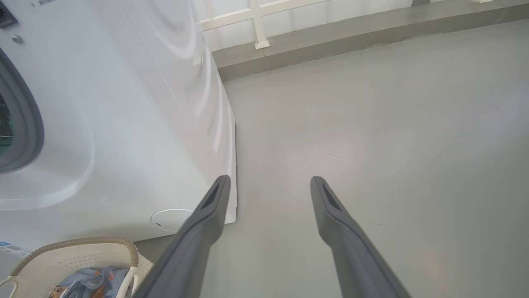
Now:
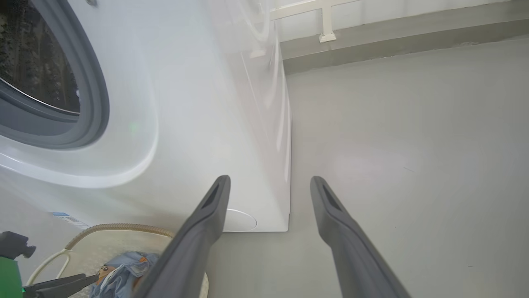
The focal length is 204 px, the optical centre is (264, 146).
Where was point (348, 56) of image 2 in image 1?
[281, 61]
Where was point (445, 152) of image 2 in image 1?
[358, 138]
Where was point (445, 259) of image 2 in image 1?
[358, 222]
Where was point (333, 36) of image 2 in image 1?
[267, 43]
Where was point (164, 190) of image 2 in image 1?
[109, 200]
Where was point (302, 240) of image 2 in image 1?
[247, 227]
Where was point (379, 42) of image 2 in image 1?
[306, 48]
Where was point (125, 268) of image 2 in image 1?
[79, 283]
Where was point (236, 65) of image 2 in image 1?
[154, 86]
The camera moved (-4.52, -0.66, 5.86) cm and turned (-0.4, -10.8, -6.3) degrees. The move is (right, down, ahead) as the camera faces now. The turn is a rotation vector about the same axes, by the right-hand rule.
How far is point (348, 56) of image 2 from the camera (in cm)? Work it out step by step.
Match in image 1: (281, 61)
Lens distortion: small
Without the rotation = (281, 61) rotated by (0.4, 10.8, 6.3) degrees = (331, 61)
Disparity in x = 331 - 348 = -17 px
Pixels from centre = 331 - 264 = 67 px
Depth = (focal length · move right - pixels from centre · move ahead) / disparity = (204 · (-4.52) - 67 · 5.86) / (-17) = (-922.08 - 392.62) / (-17) = -1314.7 / (-17) = 77.3 cm
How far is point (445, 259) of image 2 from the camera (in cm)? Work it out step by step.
Match in image 1: (358, 222)
Lens distortion: too large to triangulate
Depth ≈ 31.2 cm
